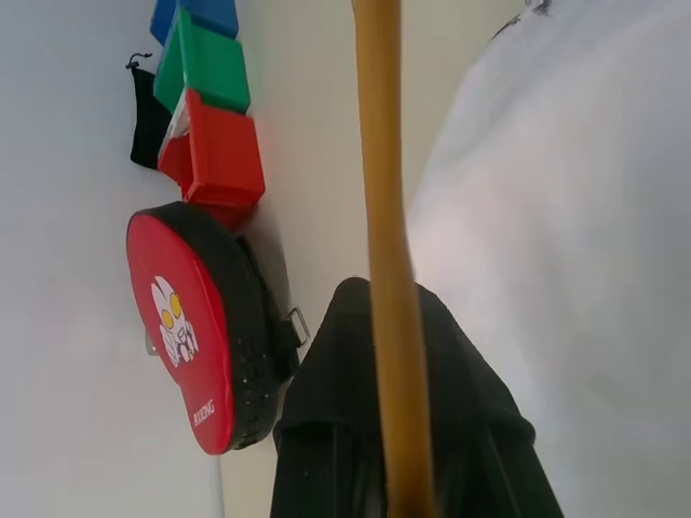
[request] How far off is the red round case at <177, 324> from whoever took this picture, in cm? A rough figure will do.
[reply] 41
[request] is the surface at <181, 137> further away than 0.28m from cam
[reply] yes
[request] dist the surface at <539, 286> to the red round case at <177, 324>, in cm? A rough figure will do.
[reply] 34
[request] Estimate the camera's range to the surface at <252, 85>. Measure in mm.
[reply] 515
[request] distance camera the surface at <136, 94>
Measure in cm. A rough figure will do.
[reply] 65
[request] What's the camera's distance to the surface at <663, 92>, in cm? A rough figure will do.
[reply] 14
